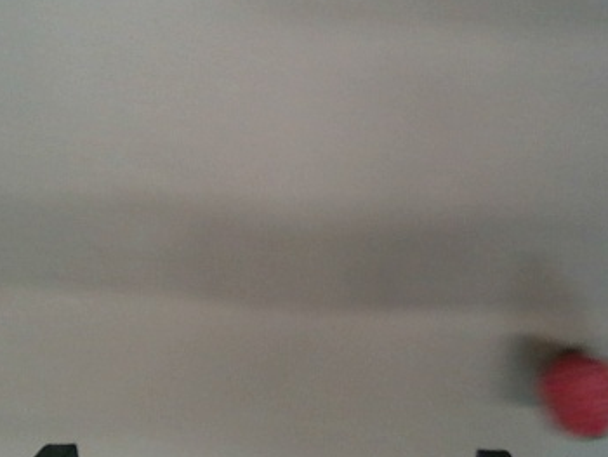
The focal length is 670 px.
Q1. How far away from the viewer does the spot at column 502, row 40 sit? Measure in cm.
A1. Roughly 20.5 cm

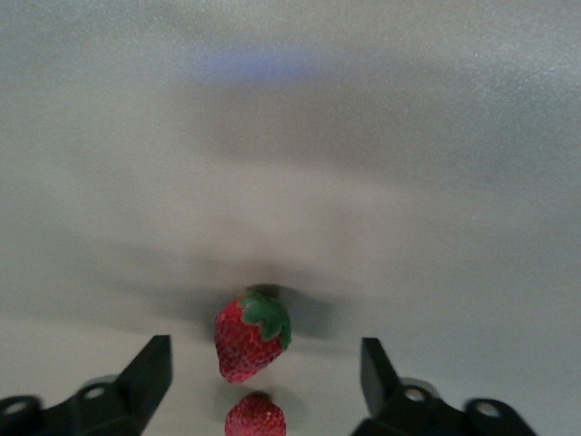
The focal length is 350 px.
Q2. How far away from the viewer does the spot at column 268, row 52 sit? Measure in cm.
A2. Roughly 11.9 cm

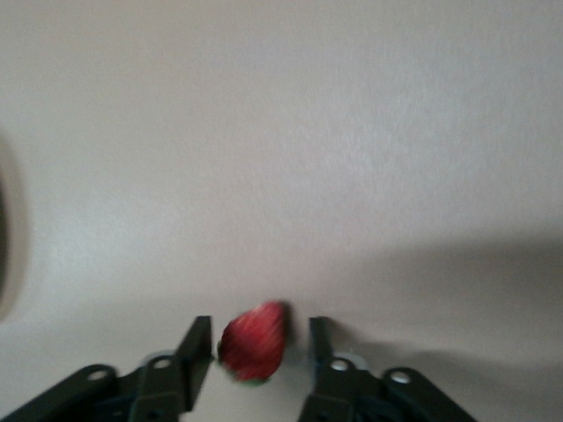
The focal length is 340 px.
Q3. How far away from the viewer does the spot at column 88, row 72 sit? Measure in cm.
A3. Roughly 23.2 cm

